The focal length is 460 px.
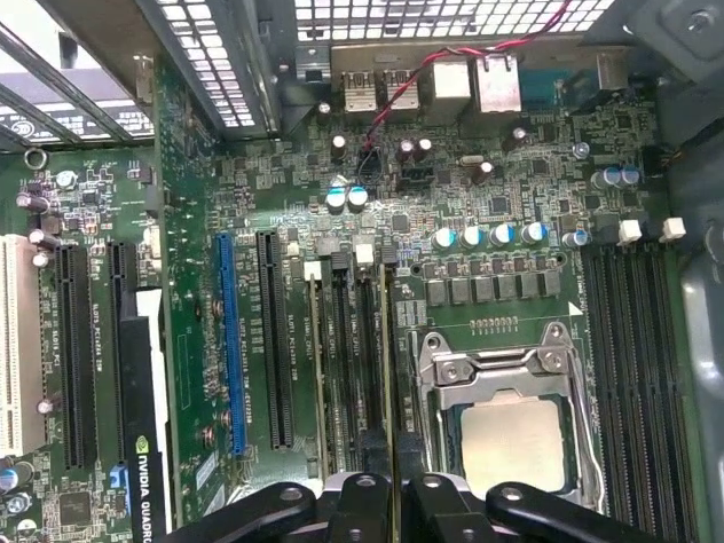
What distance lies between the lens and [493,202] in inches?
8.06

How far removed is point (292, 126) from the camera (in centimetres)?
20.1

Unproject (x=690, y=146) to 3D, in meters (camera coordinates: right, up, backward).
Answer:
(0.143, 0.055, -0.196)

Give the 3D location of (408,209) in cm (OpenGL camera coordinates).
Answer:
(2.1, 2.8, -20.2)

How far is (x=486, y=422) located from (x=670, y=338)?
9.3 cm

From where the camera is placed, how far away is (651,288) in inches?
8.08

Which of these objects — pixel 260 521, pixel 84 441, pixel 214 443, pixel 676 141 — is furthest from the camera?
pixel 676 141

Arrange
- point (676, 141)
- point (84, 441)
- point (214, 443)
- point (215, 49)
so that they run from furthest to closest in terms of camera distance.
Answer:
point (676, 141) > point (84, 441) > point (214, 443) > point (215, 49)

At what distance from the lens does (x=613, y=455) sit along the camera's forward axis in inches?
7.77

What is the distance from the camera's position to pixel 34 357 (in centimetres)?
17.9

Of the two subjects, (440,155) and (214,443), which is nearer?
(214,443)

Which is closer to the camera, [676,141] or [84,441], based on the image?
[84,441]

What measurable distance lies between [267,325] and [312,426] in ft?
0.15

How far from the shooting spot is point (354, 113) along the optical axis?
0.19 m

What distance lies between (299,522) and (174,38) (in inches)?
5.02

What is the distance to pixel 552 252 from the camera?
20.6 centimetres

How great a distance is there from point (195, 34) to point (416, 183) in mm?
108

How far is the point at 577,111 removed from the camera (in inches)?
8.23

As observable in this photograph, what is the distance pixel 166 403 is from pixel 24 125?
12.7 cm

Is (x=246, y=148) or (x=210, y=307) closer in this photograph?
(x=210, y=307)

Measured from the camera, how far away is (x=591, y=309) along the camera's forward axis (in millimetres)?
205

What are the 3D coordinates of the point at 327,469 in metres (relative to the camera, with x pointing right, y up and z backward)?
(-0.015, -0.082, -0.187)

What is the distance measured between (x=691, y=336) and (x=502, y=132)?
0.420 feet
